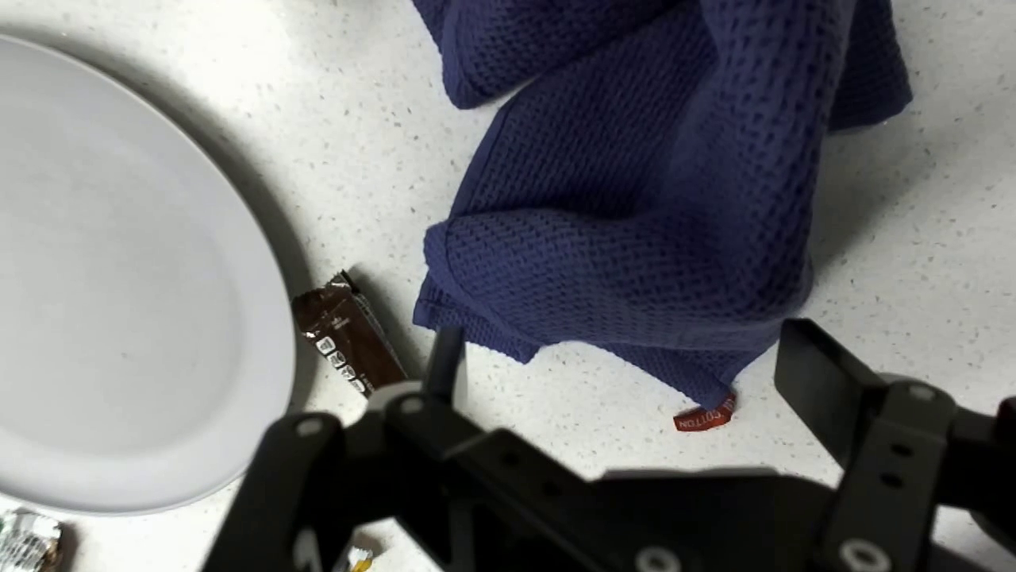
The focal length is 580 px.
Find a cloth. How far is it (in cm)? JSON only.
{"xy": [619, 241], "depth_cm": 19.0}
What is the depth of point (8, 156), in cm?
27.3
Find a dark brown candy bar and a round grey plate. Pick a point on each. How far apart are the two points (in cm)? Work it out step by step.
Dark brown candy bar: pixel (336, 322), depth ≈ 27.9 cm
Round grey plate: pixel (146, 322), depth ≈ 30.6 cm
Offset across the image ≈ 10.9 cm
Depth offset = 30.6 - 27.9 = 2.7 cm
Distance = √(offset across the image² + depth offset²) = √(10.9² + 2.7²) = 11.2 cm
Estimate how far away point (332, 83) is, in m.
0.259
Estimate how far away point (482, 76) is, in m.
0.227
